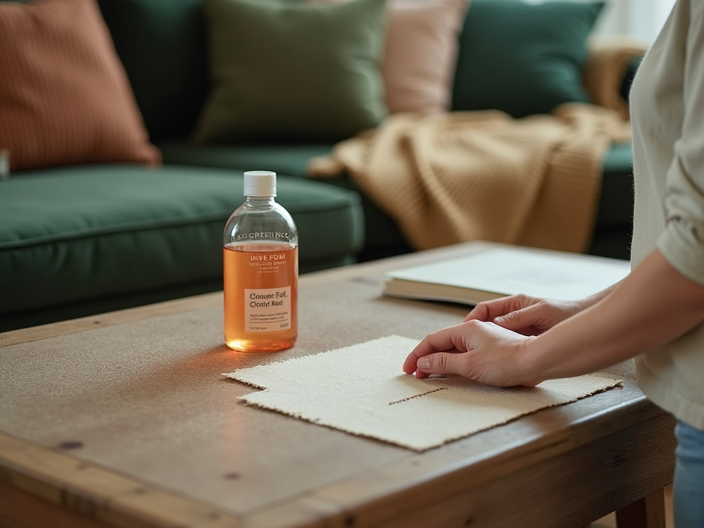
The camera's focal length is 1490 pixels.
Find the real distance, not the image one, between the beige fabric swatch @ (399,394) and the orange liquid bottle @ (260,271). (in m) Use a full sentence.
Between the beige fabric swatch @ (399,394) and the orange liquid bottle @ (260,271), the distance is 0.24 metres.
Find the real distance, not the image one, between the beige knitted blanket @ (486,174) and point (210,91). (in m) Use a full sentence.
Between the beige knitted blanket @ (486,174) and point (210,91), the distance is 0.79 metres.
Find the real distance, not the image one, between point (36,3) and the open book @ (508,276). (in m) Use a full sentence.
Between point (36,3) and the open book @ (508,276), the distance is 1.39 metres.
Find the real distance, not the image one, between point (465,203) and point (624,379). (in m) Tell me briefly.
Between point (465,203) and point (624,379), the distance is 1.49 metres.
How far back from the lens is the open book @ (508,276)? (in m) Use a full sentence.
The camera sees the open book @ (508,276) at a depth of 1.95 metres.
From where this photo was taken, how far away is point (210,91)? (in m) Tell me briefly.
The camera is separated from point (210,91) by 3.52 metres.
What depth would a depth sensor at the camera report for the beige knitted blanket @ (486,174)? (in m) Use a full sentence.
Seen from the camera, the beige knitted blanket @ (486,174) lies at a depth of 3.07 metres.
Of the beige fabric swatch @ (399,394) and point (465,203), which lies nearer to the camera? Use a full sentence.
Looking at the beige fabric swatch @ (399,394) and point (465,203), the camera sits closer to the beige fabric swatch @ (399,394).
